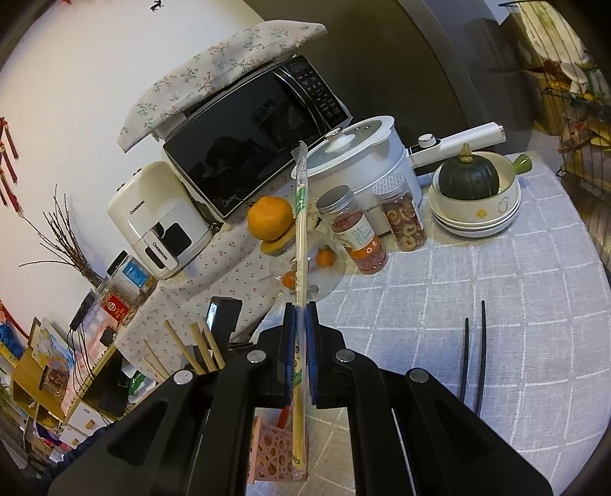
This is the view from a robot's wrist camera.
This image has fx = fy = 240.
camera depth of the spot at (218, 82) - 41.6 cm
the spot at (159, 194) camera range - 52.5 cm
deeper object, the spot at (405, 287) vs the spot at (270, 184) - the spot at (270, 184)
